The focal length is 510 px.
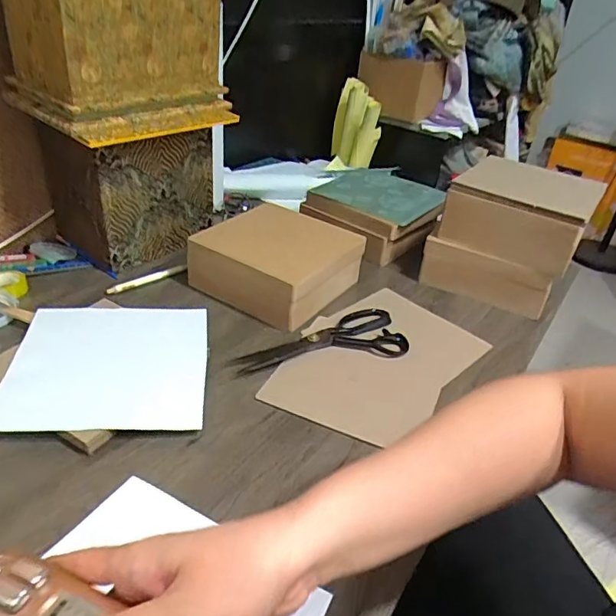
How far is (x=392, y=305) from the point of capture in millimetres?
756

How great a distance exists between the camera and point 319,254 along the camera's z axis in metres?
0.74

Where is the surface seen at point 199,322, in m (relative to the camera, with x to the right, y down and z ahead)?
(-0.141, 0.019, 0.659)

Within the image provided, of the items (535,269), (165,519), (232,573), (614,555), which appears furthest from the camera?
(614,555)

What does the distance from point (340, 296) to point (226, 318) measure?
0.564ft

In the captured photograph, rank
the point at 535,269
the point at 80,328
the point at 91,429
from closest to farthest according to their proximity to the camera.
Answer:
the point at 91,429 → the point at 80,328 → the point at 535,269

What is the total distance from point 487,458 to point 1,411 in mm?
454

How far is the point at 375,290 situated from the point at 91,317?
1.341 feet

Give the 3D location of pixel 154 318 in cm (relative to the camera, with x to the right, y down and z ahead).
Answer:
(-20.0, 1.3, 66.1)

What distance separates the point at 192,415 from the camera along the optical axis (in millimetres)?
533

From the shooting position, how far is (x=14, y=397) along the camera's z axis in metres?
0.52

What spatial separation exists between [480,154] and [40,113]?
1.57 metres

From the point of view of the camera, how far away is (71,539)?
1.384ft

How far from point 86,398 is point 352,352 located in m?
0.32

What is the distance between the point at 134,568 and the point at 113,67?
0.60m

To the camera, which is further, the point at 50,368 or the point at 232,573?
the point at 50,368

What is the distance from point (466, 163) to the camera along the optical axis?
1.80 metres

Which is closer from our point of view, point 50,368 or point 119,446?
point 119,446

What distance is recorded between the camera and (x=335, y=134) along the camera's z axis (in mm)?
1541

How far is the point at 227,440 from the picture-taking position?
528 mm

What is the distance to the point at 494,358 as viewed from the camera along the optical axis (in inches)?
27.25

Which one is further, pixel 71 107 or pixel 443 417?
pixel 71 107

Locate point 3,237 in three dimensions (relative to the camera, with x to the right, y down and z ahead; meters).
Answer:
(-0.468, -0.109, 0.780)
